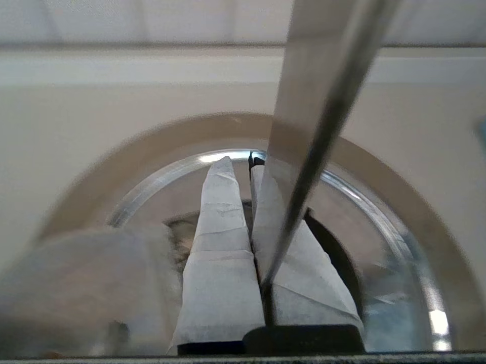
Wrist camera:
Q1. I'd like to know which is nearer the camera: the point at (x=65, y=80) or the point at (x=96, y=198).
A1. point at (x=96, y=198)

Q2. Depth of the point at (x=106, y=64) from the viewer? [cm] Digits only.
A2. 28.2

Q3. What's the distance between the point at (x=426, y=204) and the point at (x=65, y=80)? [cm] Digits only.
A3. 32.8

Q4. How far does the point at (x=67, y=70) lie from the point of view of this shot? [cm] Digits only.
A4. 28.2

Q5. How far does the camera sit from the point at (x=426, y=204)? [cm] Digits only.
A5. 26.8

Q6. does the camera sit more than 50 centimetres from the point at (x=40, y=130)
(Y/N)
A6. N

